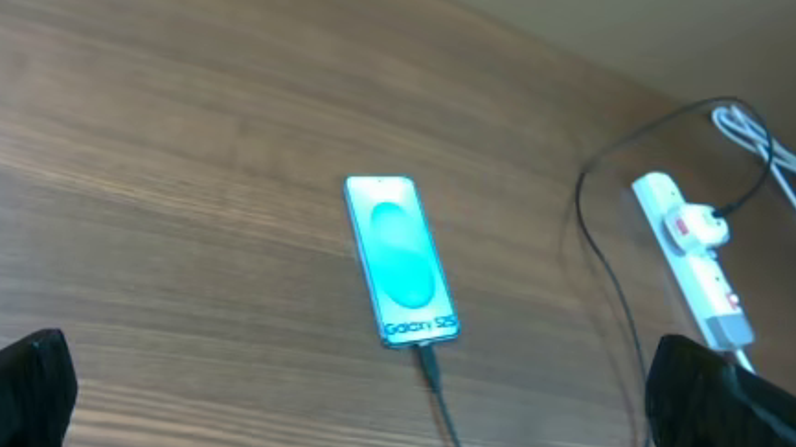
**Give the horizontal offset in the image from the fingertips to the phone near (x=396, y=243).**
Just about 2.0 centimeters to the right.

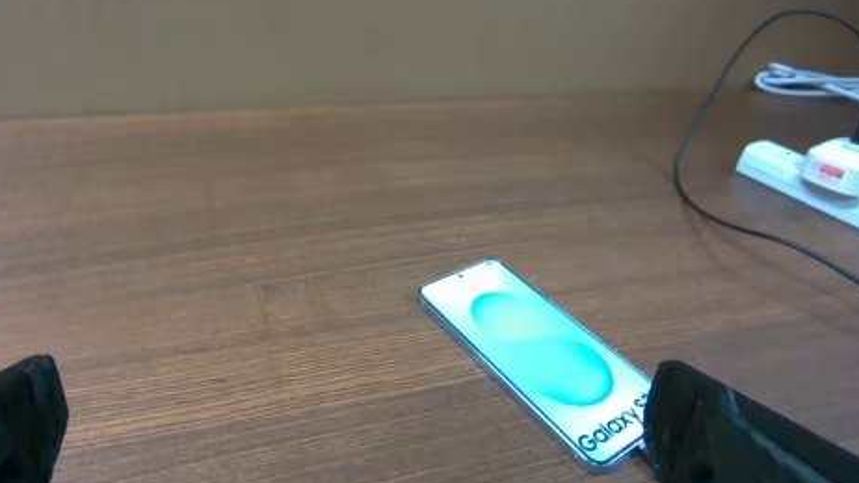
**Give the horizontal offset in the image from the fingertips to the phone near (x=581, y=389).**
Just about 11.4 centimeters to the right.

